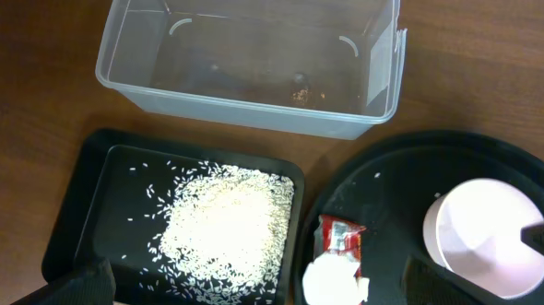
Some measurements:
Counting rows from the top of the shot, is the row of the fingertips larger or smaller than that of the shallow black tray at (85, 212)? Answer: The row number is larger for the fingertips.
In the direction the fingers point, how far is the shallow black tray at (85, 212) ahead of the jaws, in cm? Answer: 23.8 cm along the approach axis.
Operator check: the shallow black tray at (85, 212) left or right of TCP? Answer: Left, judging by the image.
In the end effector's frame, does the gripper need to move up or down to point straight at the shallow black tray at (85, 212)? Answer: It's down in the gripper's frame.
